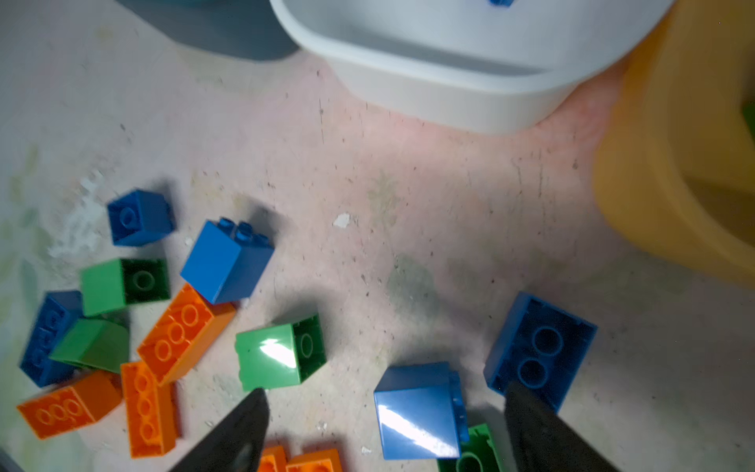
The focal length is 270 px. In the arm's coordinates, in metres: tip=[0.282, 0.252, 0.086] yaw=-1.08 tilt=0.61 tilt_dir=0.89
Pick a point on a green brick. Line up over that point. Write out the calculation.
Green brick: at (281, 353)
Spot straight below the gripper: (411, 344)
Error right in the image ≈ -0.071 m
Error up in the image ≈ -0.001 m
Image right, in the arm's axes = (cos(yaw), sin(yaw)) = (cos(-1.08), sin(-1.08)) = (0.471, -0.882)
Image up, in the arm's axes = (-sin(yaw), cos(yaw)) = (0.882, 0.471)
Move = error right × image right + error up × image up = -0.071 × (0.471, -0.882) + (-0.001) × (0.882, 0.471) = (-0.034, 0.062) m
Goal = tip + move = (0.282, 0.252) + (-0.034, 0.062) = (0.248, 0.314) m
Length of the move = √((-0.034)² + 0.062²) = 0.071 m
Already lined up (within 0.02 m)? 0.071 ≥ 0.02, so no
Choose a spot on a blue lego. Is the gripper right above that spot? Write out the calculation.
Blue lego: at (418, 392)
Spot straight below the gripper: (411, 344)
Error right in the image ≈ 0.007 m
Error up in the image ≈ -0.014 m
Image right, in the arm's axes = (cos(yaw), sin(yaw)) = (cos(-1.08), sin(-1.08)) = (0.471, -0.882)
Image up, in the arm's axes = (-sin(yaw), cos(yaw)) = (0.882, 0.471)
Move = error right × image right + error up × image up = 0.007 × (0.471, -0.882) + (-0.014) × (0.882, 0.471) = (-0.009, -0.013) m
Goal = tip + move = (0.282, 0.252) + (-0.009, -0.013) = (0.273, 0.239) m
Length of the move = √((-0.009)² + (-0.013)²) = 0.016 m
Lined up (within 0.02 m)? 0.016 < 0.02, so yes
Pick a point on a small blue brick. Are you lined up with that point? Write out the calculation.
Small blue brick: at (232, 253)
Spot straight below the gripper: (411, 344)
Error right in the image ≈ -0.105 m
Error up in the image ≈ 0.053 m
Image right, in the arm's axes = (cos(yaw), sin(yaw)) = (cos(-1.08), sin(-1.08)) = (0.471, -0.882)
Image up, in the arm's axes = (-sin(yaw), cos(yaw)) = (0.882, 0.471)
Move = error right × image right + error up × image up = -0.105 × (0.471, -0.882) + 0.053 × (0.882, 0.471) = (-0.003, 0.118) m
Goal = tip + move = (0.282, 0.252) + (-0.003, 0.118) = (0.279, 0.370) m
Length of the move = √((-0.003)² + 0.118²) = 0.118 m
Lined up (within 0.02 m)? 0.118 ≥ 0.02, so no
